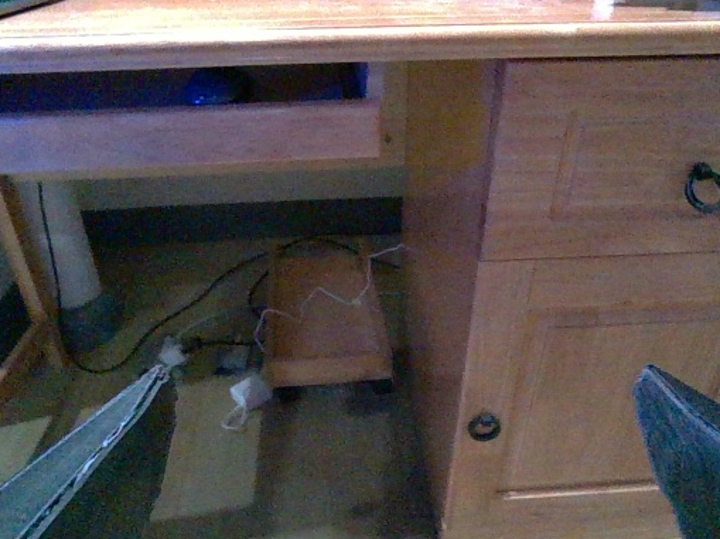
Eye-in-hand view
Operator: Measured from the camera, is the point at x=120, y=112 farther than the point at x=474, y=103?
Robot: no
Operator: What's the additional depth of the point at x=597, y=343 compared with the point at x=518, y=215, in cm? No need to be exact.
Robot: around 10 cm
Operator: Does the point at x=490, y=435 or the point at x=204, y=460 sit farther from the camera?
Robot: the point at x=204, y=460
